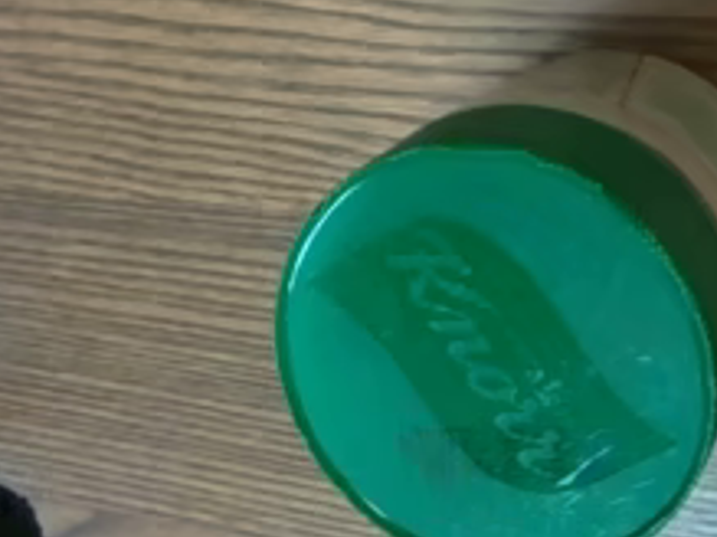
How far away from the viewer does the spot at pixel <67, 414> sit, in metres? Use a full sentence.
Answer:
The distance from the camera to the spot at pixel <67, 414> is 0.311 metres.
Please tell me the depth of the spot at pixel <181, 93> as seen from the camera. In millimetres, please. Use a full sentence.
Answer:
Seen from the camera, the spot at pixel <181, 93> lies at a depth of 261 millimetres.
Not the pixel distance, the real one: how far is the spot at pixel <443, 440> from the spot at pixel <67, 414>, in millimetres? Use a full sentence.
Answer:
The spot at pixel <443, 440> and the spot at pixel <67, 414> are 182 millimetres apart.
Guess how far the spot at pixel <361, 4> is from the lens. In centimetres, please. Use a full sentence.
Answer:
In this image, the depth of the spot at pixel <361, 4> is roughly 23.2 centimetres.
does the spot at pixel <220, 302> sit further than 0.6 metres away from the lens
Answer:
No
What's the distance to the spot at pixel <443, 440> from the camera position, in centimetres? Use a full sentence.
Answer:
In camera coordinates, the spot at pixel <443, 440> has a depth of 15.3 centimetres.
